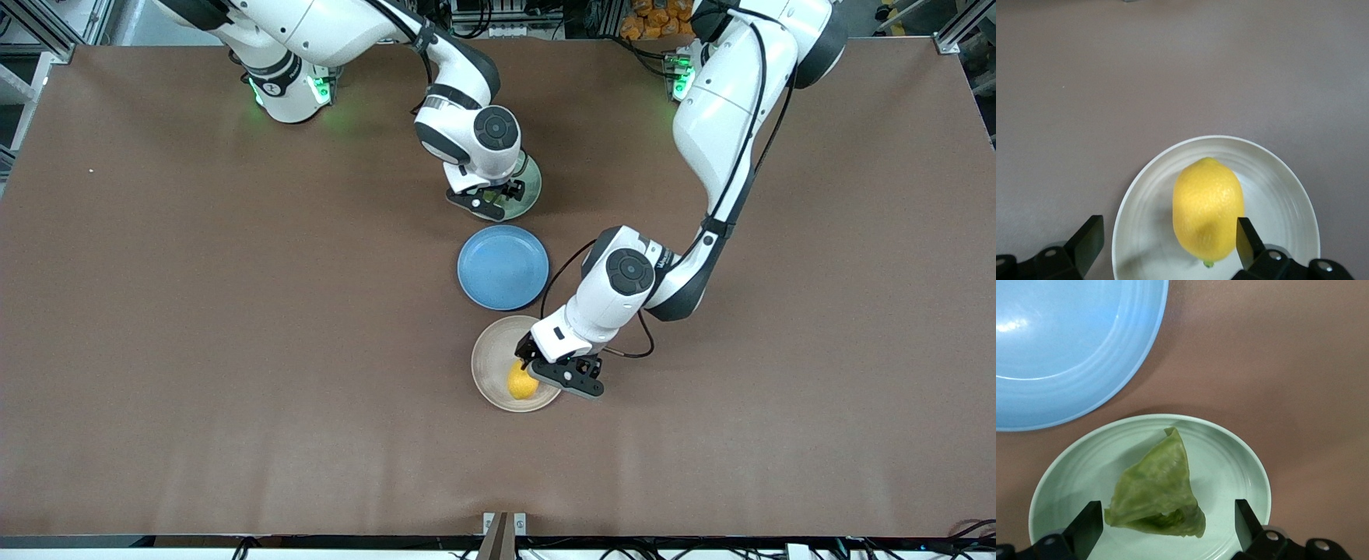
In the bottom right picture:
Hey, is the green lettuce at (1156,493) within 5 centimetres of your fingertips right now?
Yes.
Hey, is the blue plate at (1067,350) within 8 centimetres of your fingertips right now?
No.
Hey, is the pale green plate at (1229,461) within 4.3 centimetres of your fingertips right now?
No.
